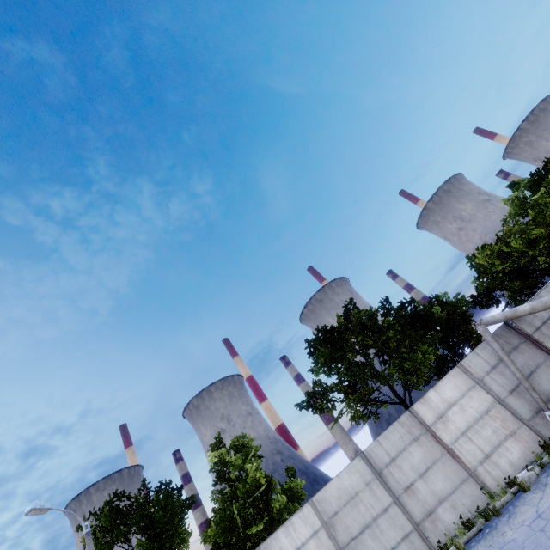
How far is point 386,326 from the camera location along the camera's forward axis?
588 inches

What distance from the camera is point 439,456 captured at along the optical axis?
1108 cm

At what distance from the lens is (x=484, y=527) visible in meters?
9.16

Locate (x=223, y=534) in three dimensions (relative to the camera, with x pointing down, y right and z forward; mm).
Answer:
(11787, -2357, 12469)

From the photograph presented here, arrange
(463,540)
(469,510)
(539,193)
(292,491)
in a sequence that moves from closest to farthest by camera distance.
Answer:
1. (463,540)
2. (469,510)
3. (292,491)
4. (539,193)

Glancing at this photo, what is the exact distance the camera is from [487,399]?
11.4 meters

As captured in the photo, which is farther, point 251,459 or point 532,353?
point 251,459

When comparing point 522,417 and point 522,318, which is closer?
point 522,417

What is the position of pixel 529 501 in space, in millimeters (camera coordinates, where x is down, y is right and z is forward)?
(7019, 7897, 8523)

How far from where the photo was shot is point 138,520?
15062 millimetres

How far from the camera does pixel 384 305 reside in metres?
19.3

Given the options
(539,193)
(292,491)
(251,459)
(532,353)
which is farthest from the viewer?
(539,193)

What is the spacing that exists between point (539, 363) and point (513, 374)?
1231mm

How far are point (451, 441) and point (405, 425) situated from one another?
171cm

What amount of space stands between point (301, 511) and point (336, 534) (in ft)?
5.00

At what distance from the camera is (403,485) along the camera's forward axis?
435 inches

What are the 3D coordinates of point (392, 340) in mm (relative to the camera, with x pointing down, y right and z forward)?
(3489, 6225, 14594)

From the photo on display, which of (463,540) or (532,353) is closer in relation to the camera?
(463,540)

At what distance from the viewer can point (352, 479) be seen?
11.5 meters

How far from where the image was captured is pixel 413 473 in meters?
11.1

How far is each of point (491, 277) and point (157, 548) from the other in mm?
24473

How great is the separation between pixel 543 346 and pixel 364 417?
8928 mm

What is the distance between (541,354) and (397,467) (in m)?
7.61
